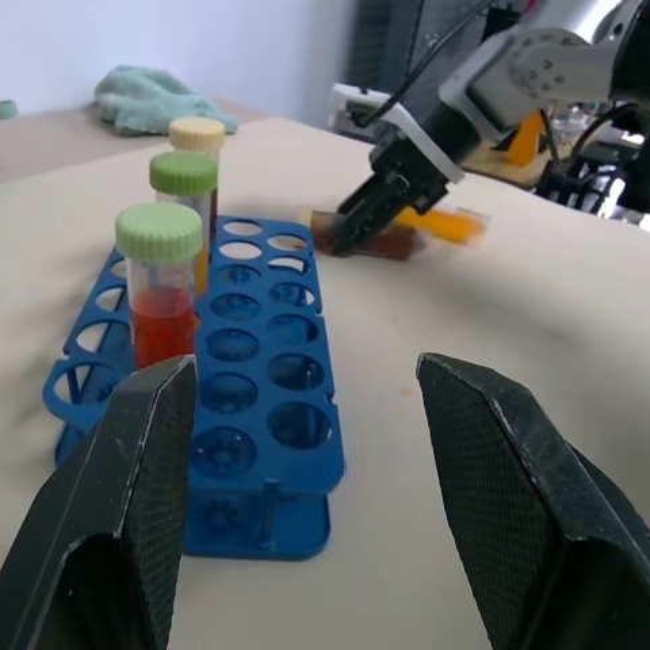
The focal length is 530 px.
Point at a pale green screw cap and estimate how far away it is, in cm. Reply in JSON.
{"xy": [155, 230], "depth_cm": 20.0}
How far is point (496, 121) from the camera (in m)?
0.39
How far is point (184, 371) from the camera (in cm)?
9.2
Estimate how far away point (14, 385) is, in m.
0.29
